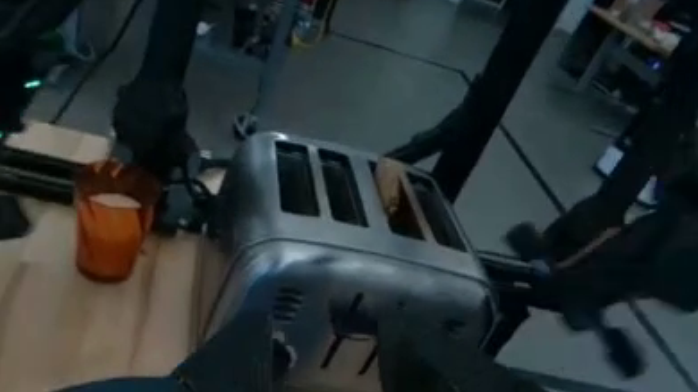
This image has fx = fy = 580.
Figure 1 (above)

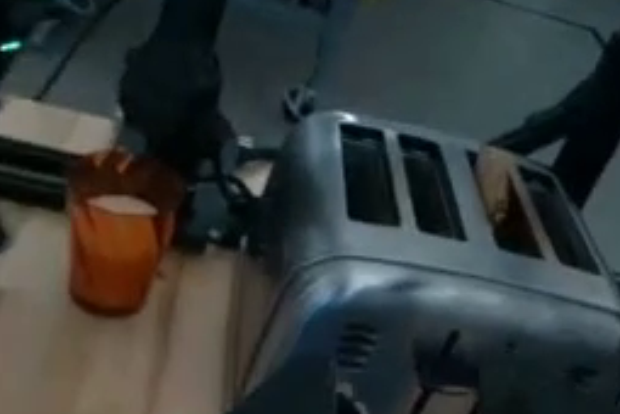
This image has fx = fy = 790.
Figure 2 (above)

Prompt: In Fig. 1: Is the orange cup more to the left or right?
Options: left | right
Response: left

